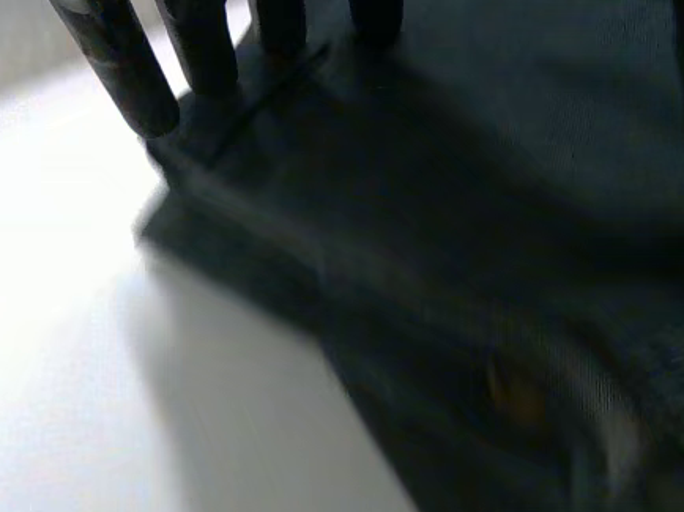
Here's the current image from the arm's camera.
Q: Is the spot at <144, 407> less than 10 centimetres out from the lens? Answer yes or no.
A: No.
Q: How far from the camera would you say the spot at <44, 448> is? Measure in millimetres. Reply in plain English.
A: The spot at <44, 448> sits 257 millimetres from the camera.
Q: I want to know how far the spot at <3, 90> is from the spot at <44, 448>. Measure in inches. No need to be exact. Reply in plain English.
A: The real-world distance between the spot at <3, 90> and the spot at <44, 448> is approximately 16 inches.
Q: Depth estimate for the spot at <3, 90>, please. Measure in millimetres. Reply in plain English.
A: The spot at <3, 90> sits 553 millimetres from the camera.
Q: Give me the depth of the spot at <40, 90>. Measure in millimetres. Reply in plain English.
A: The spot at <40, 90> has a depth from the camera of 564 millimetres.
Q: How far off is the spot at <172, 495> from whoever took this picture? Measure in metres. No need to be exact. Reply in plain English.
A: From the viewpoint of this photo, the spot at <172, 495> is 0.21 metres away.
